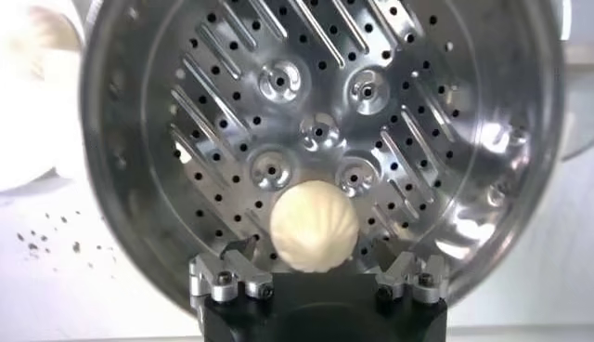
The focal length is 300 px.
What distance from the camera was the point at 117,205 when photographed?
0.189 metres

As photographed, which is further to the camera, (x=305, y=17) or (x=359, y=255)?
(x=359, y=255)

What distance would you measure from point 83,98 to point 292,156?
0.482 ft

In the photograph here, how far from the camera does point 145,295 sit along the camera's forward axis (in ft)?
1.458

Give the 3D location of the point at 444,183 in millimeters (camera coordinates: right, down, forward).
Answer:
(129, 10, 272)

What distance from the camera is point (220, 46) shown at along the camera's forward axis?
0.755ft

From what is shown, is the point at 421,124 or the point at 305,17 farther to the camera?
the point at 421,124

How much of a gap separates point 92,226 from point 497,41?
500 millimetres

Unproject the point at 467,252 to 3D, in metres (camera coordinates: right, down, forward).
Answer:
(0.126, 0.060, 0.228)

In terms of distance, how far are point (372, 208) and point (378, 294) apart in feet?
0.428

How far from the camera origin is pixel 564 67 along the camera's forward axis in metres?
0.185

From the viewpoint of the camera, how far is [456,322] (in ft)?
1.669

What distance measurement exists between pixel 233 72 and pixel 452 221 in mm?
222

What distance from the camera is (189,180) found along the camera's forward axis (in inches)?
10.14

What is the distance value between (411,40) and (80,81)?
0.230m

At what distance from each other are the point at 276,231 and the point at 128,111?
0.140 metres

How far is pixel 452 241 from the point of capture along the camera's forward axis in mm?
248

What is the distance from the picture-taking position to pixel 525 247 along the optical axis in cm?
48.0

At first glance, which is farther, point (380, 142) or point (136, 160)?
point (380, 142)

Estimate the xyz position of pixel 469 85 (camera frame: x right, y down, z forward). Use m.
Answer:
(0.140, -0.072, 0.251)

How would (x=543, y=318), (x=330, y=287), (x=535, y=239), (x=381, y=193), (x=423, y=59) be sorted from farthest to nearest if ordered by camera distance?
(x=543, y=318) → (x=535, y=239) → (x=381, y=193) → (x=423, y=59) → (x=330, y=287)

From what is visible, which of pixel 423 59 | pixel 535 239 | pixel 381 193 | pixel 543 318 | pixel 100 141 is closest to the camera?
pixel 100 141

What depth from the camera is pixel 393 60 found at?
24.4cm
